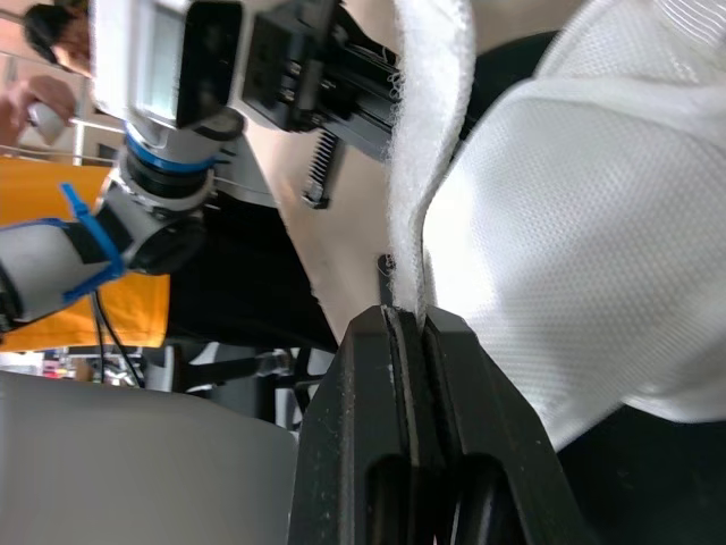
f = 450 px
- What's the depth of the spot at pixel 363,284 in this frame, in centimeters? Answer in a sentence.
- Measured from the camera, the spot at pixel 363,284 is 28.2 centimeters away.
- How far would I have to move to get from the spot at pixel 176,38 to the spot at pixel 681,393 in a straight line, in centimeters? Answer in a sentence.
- The estimated distance from the spot at pixel 681,393 to the spot at pixel 176,38 is 18.4 centimeters.
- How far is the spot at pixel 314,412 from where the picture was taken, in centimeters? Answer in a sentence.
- The spot at pixel 314,412 appears at a camera distance of 6.3 centimeters.
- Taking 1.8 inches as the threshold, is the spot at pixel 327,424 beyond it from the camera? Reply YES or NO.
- YES
